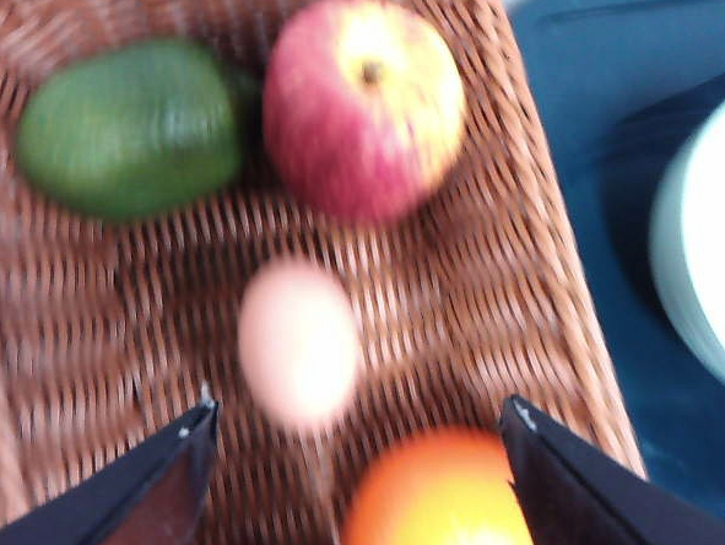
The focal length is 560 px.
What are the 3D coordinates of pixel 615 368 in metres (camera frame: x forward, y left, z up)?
(0.255, -0.116, -0.044)

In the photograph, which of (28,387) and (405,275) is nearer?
(28,387)

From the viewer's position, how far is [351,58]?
0.177 meters

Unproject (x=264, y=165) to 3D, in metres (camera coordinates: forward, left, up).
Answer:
(0.237, 0.041, 0.045)

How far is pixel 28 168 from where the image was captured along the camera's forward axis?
0.183m

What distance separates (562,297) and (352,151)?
0.288 ft

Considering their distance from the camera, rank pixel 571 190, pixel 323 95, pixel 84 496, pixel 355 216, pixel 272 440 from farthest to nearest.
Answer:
pixel 571 190 → pixel 272 440 → pixel 355 216 → pixel 323 95 → pixel 84 496

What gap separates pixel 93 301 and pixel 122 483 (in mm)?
134

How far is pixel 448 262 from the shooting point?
234 millimetres

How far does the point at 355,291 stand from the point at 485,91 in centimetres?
9.4

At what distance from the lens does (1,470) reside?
0.159 metres

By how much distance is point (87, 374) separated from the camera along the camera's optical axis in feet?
0.644

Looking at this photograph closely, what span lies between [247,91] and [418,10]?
7.7 centimetres

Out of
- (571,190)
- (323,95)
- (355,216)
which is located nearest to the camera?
(323,95)

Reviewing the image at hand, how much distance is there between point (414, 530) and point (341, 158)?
118 mm

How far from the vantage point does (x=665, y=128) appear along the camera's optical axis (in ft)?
0.904

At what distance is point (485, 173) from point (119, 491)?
0.556 ft

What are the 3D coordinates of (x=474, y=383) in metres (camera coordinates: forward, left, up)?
(0.230, -0.046, -0.046)

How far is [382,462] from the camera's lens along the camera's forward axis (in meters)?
0.200

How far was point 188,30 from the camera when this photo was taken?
0.722 ft

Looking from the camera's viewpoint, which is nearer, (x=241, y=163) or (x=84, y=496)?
(x=84, y=496)

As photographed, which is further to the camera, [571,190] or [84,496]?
[571,190]

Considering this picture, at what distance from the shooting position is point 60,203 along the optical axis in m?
0.192
